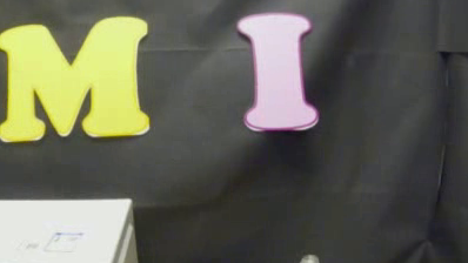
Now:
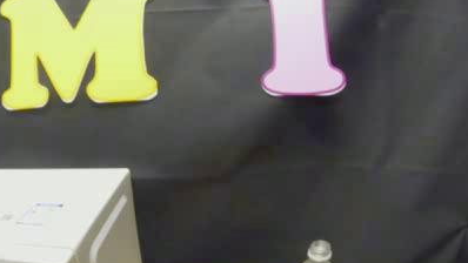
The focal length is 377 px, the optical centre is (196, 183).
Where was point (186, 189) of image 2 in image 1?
[175, 216]
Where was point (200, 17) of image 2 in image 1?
[189, 57]
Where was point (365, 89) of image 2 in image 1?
[335, 122]
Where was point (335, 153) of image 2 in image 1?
[308, 180]
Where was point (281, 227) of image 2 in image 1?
[261, 247]
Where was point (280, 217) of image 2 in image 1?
[260, 239]
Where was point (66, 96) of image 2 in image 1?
[62, 130]
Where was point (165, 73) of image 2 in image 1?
[156, 109]
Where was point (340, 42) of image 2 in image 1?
[314, 81]
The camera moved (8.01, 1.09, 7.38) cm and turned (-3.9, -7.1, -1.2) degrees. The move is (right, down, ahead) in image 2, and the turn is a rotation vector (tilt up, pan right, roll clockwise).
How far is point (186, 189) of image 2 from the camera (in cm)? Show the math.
Same point in image 1: (175, 216)
Lens distortion: small
With the camera's turn undone = (175, 216) rotated by (3.9, 7.1, 1.2) degrees = (221, 190)
Parallax in x = 221 - 186 = 35 px
Pixels from centre = 221 - 196 = 25 px
Depth = (focal length * move right - pixels from centre * move ahead) / parallax = (377 * 8.01 - 25 * 7.38) / 35 = (3019.77 - 184.5) / 35 = 2835.27 / 35 = 81.0 cm
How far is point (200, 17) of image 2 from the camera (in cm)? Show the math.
Same point in image 1: (189, 57)
Lens distortion: too large to triangulate
Depth by eye: about 70.1 cm
